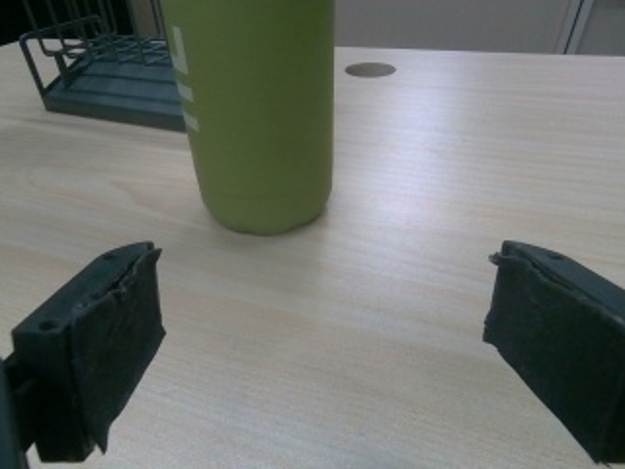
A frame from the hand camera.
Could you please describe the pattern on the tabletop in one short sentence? The tabletop has a pale wood-grain pattern.
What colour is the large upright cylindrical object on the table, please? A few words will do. Olive green
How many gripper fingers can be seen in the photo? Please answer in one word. Two
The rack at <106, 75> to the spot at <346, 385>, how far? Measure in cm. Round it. 33
